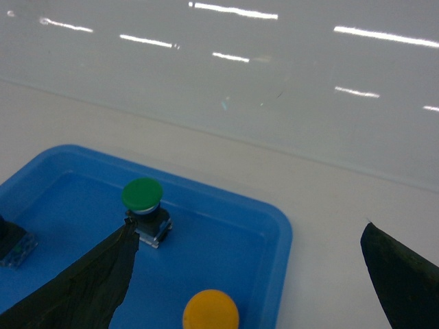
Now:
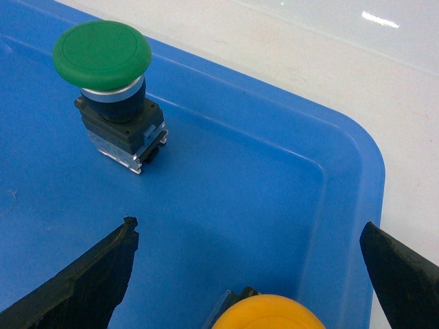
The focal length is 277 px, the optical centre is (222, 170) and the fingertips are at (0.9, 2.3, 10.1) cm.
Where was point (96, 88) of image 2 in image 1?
[138, 209]
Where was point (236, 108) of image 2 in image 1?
[211, 206]
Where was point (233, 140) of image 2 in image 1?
[211, 223]
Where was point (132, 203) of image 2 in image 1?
[152, 265]
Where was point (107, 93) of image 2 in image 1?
[143, 210]
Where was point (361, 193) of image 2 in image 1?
[278, 248]
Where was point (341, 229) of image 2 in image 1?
[268, 269]
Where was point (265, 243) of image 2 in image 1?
[229, 282]
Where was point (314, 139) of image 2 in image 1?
[255, 220]
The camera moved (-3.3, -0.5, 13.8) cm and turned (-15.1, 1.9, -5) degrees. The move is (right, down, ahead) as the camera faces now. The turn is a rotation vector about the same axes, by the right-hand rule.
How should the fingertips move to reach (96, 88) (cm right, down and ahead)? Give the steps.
Match in image 1: (138, 209)
Lens distortion: small
Without the rotation = (138, 209) rotated by (15.1, -1.9, 5) degrees = (128, 128)
Disparity in y = 128 - 88 = 40 px
Pixels from centre = 128 - 170 = -42 px
Depth = (focal length × move down - pixels from centre × move ahead) / disparity = (277 × (-0.5) - (-42) × 13.8) / 40 = (-138.5 - (-579.6)) / 40 = 441.1 / 40 = 11.0 cm
Right of the camera = (x - centre x) × depth / focal length = (96 - 222) × 11.0 / 277 = -5.0 cm
Down from the camera = (y - centre y) × depth / focal length = (88 - 170) × 11.0 / 277 = -3.3 cm
From the fingertips = (right, down, depth) - fingertips = (-5.0, -3.3, 11.0) - (0.9, 2.3, 10.1) = (-5.9, -5.6, 0.9) cm
If I closed now, would that point be between the fingertips? no
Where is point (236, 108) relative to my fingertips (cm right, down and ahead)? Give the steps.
Match in image 1: (211, 206)
Lens distortion: small
Without the rotation = (211, 206) rotated by (15.1, -1.9, 5) degrees = (202, 131)
Disparity in x = 202 - 236 = -34 px
Pixels from centre = 202 - 222 = -20 px
Depth = (focal length × move right - pixels from centre × move ahead) / disparity = (277 × (-3.3) - (-20) × 13.8) / (-34) = (-914.1 - (-276)) / (-34) = -638.1 / (-34) = 18.8 cm
Right of the camera = (x - centre x) × depth / focal length = (236 - 222) × 18.8 / 277 = 1.0 cm
Down from the camera = (y - centre y) × depth / focal length = (108 - 170) × 18.8 / 277 = -4.2 cm
From the fingertips = (right, down, depth) - fingertips = (1.0, -4.2, 18.8) - (0.9, 2.3, 10.1) = (0.1, -6.5, 8.7) cm
If I closed now, would that point be between the fingertips? no
